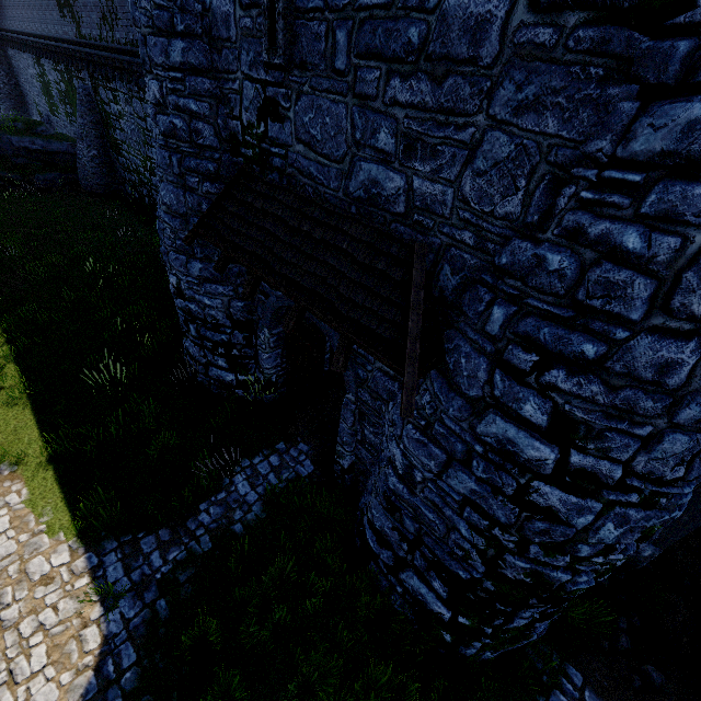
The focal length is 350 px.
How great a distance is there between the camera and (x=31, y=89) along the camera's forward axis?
31.2m

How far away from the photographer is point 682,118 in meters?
2.57

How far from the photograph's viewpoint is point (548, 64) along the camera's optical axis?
3.09 m

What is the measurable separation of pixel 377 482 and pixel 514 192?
18.7 feet

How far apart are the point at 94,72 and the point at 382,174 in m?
23.5

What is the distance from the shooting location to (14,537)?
6.84 meters

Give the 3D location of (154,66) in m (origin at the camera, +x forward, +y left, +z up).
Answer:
(6.83, 3.81, 5.54)

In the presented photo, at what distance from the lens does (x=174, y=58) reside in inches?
255

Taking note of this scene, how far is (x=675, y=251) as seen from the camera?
282cm

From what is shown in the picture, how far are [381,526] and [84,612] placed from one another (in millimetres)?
5493

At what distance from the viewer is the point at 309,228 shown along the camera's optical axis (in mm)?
5617

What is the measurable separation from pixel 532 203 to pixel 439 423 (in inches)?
115

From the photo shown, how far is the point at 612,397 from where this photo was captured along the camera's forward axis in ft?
11.3

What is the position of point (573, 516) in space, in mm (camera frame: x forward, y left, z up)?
(4020, -2556, -1903)

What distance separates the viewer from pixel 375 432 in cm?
727

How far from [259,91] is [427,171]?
3637 mm

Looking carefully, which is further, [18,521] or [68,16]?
[68,16]

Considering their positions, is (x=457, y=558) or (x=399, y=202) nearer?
(x=399, y=202)

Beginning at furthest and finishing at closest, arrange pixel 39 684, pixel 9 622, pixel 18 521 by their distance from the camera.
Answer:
1. pixel 18 521
2. pixel 9 622
3. pixel 39 684

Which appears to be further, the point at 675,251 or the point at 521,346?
the point at 521,346

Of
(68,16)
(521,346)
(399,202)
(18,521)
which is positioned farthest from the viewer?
(68,16)

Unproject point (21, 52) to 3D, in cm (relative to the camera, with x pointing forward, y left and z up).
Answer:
(2866, 2691, 2440)

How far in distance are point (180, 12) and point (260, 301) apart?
17.8 feet
